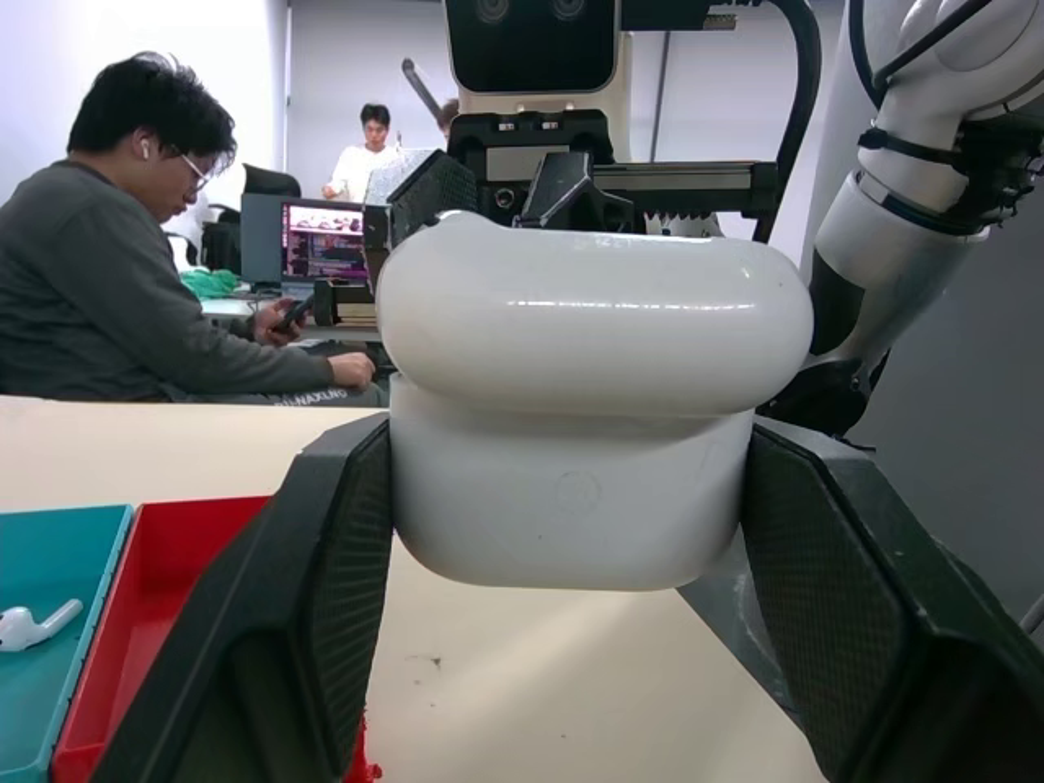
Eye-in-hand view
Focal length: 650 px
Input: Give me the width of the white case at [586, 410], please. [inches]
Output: 2.0 inches.
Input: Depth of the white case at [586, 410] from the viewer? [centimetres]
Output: 8.1 centimetres.
